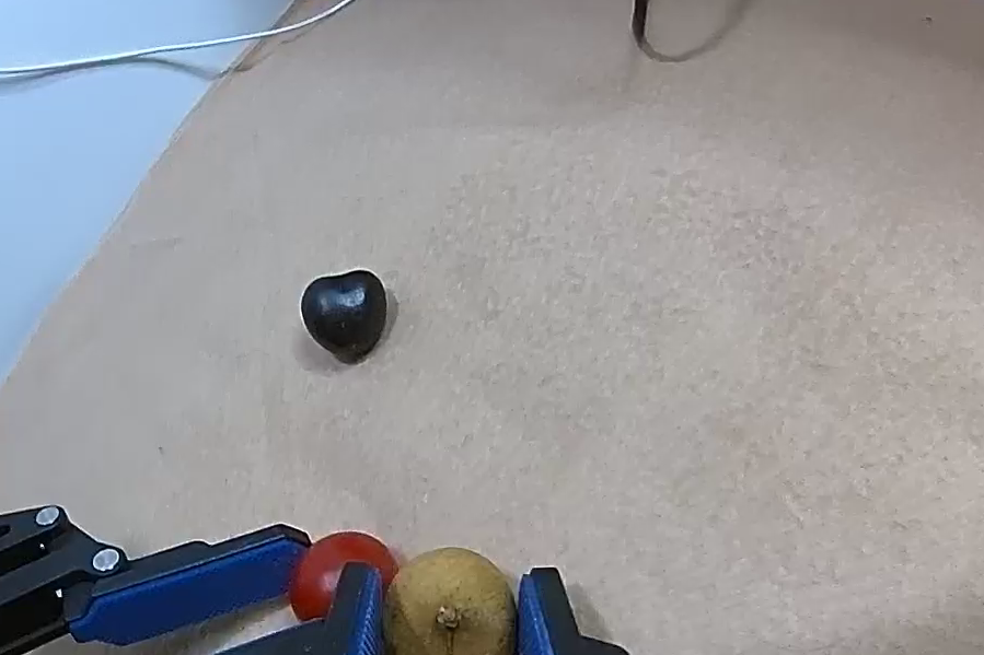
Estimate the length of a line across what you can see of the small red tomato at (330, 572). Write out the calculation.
Real span: about 2.3 cm
Edge pixels: (289, 594), (385, 545)
Span in the image = sqrt((385 - 289)^2 + (594 - 545)^2) = 108 px
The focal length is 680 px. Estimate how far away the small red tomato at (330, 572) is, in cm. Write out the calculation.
Depth = focal length * real span / span in the image = 680 * 2.3 / 108 = 14.5 cm
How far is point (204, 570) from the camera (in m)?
0.141
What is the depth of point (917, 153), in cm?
12.2
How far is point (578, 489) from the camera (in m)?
0.136
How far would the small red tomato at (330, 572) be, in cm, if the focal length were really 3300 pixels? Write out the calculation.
Depth = focal length * real span / span in the image = 3300 * 2.3 / 108 = 70.3 cm
